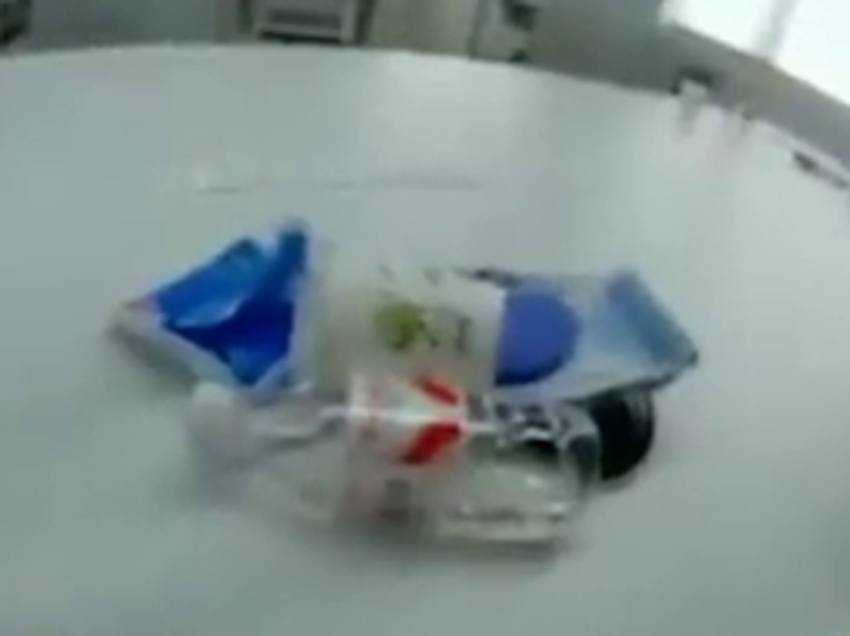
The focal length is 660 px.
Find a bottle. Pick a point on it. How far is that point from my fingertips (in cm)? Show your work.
Where the fingertips would meet: at (421, 633), depth ≈ 12.4 cm
Bottle: at (420, 454), depth ≈ 25.9 cm
Forward = object depth - fingertip depth = 25.9 - 12.4 = 13.5 cm
Right of the fingertips ≈ -0.3 cm
Down from the fingertips ≈ -2.1 cm
Straight-line distance = √(forward² + right² + down²) = √(13.5² + (-0.3)² + (-2.1)²) = 13.7 cm
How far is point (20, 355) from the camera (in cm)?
31.1
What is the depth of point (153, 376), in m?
0.33
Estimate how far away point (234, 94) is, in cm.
74.0
